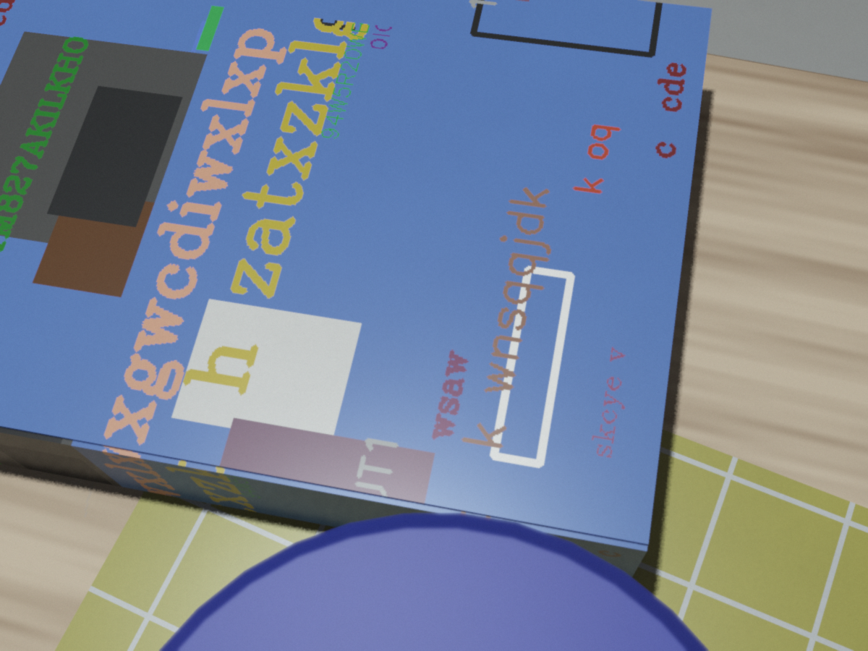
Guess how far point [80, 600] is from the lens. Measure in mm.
211mm
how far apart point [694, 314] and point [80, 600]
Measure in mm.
142mm
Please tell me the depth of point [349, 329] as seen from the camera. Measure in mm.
198mm
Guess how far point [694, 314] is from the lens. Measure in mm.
228mm
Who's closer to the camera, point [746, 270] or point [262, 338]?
point [262, 338]
